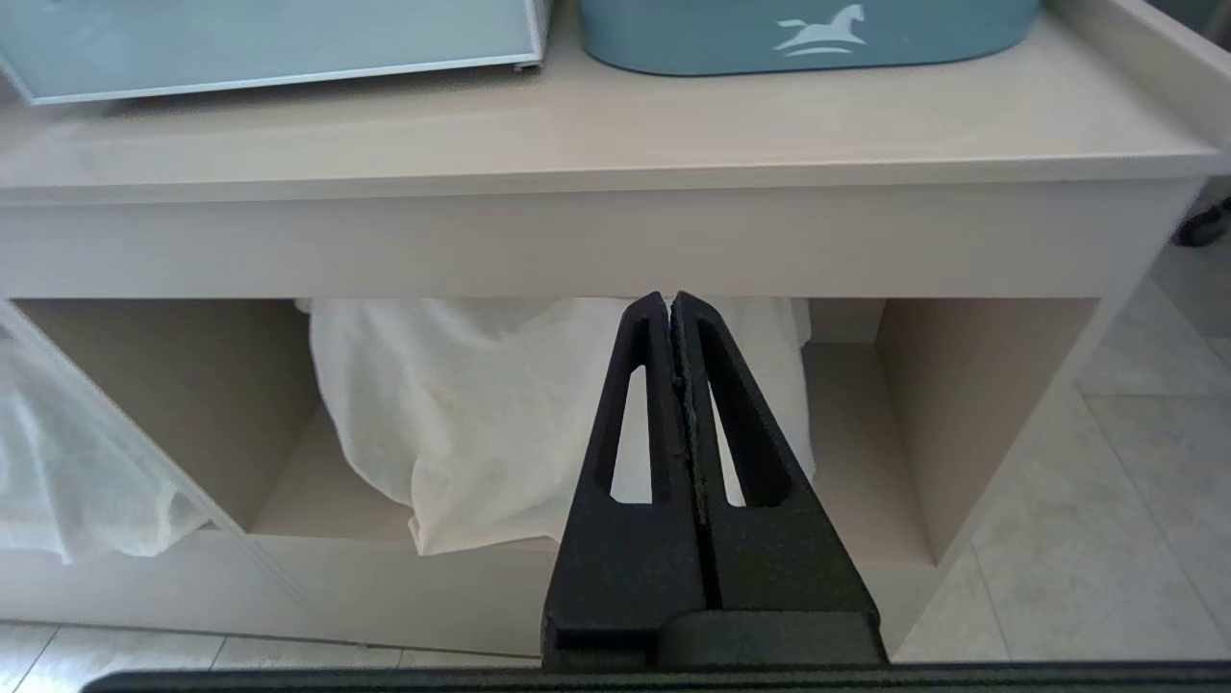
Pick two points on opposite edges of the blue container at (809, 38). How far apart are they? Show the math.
True size ≈ 30.2 cm
Endpoints: (584, 38), (1023, 38)
Apparent size = 1023 − 584 = 439 px
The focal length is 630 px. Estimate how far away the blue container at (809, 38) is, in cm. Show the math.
Depth = focal length × true size ÷ apparent size = 630 × 30.2 ÷ 439 = 43.3 cm
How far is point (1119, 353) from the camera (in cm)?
134.6
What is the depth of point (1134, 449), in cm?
120.4
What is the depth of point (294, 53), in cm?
43.1
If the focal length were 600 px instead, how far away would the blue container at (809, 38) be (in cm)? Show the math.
Depth = focal length × true size ÷ apparent size = 600 × 30.2 ÷ 439 = 41.3 cm
